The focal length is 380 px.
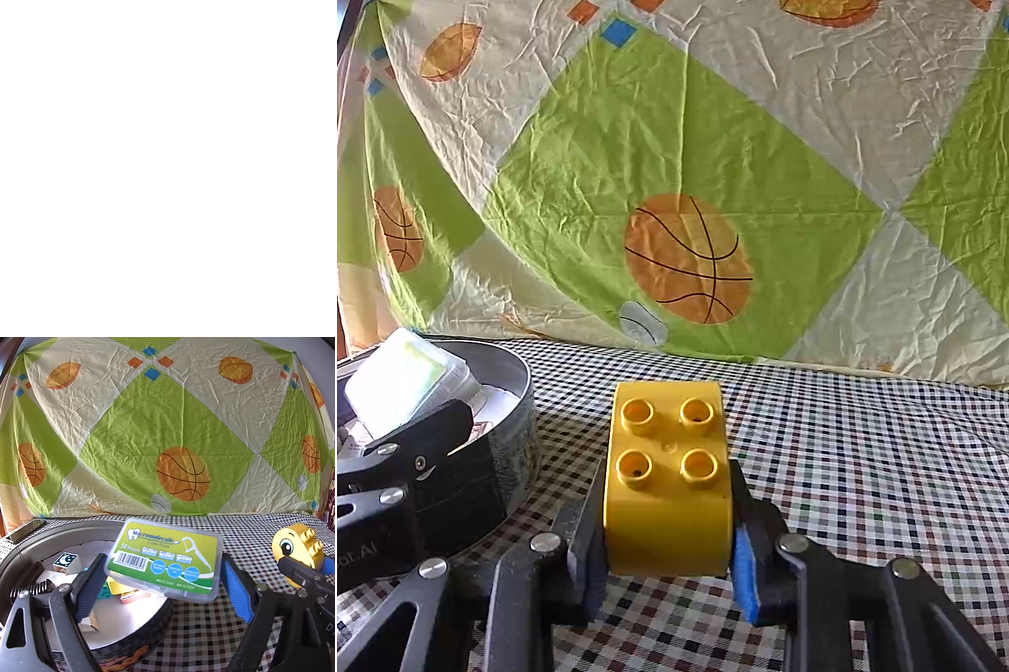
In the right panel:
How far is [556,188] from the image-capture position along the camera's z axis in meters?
0.451

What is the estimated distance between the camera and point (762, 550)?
0.070 m

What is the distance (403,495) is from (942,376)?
0.534m

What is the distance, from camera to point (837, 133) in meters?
0.356

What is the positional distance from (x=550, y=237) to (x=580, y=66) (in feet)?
0.790

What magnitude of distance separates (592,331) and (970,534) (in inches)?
19.84

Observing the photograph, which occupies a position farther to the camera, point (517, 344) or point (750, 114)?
point (517, 344)

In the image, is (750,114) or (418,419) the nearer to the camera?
(418,419)

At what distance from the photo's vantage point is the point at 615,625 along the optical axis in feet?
0.475

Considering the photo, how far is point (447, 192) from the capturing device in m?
0.504

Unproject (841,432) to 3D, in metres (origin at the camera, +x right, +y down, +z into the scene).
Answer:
(0.159, 0.088, 0.325)

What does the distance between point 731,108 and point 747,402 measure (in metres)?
0.330

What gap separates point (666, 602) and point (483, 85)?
0.636 meters

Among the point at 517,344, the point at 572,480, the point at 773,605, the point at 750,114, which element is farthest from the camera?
the point at 517,344

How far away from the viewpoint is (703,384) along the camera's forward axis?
111 mm

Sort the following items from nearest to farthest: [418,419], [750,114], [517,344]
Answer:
[418,419] → [750,114] → [517,344]

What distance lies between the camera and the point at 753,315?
0.454 m

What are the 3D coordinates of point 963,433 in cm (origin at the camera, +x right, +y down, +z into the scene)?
(30.3, 9.2, 30.0)

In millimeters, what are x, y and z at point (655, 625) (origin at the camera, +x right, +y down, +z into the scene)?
(-8, 141, 146)

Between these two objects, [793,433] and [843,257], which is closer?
[793,433]

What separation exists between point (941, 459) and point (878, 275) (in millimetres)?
222

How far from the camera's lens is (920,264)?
375 mm

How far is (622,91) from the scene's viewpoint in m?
0.392
